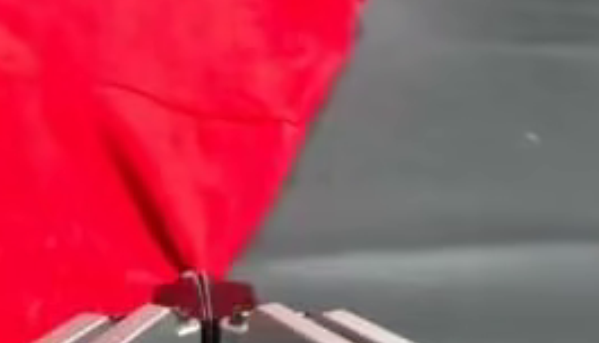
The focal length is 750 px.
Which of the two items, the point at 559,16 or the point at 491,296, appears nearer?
the point at 491,296

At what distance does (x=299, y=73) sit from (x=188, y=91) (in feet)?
0.17

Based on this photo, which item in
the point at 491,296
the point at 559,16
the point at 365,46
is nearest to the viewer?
the point at 491,296

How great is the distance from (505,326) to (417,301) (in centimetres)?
2.9

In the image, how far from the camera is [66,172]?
247mm

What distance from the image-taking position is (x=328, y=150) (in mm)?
306

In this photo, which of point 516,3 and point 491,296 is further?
point 516,3

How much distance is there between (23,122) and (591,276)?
0.21 meters

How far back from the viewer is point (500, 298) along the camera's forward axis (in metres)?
0.27

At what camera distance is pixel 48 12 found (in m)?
0.30

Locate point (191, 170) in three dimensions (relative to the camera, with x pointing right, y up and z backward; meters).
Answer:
(-0.039, 0.001, -0.262)

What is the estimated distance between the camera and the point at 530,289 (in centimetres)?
27.7

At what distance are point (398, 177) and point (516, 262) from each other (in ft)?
0.17

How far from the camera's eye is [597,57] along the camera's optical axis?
0.39 metres

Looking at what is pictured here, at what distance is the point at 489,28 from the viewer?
0.39 metres

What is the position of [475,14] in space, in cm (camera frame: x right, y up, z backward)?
(8.9, 8.1, -39.9)

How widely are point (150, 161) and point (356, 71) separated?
0.420ft

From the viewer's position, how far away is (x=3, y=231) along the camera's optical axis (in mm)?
227

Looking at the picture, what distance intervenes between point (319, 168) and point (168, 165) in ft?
0.22

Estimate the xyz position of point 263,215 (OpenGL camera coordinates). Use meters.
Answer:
(-0.014, -0.015, -0.271)

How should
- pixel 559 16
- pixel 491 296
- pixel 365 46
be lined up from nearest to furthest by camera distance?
pixel 491 296 < pixel 365 46 < pixel 559 16

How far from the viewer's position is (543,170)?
0.32m

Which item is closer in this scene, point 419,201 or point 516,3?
point 419,201
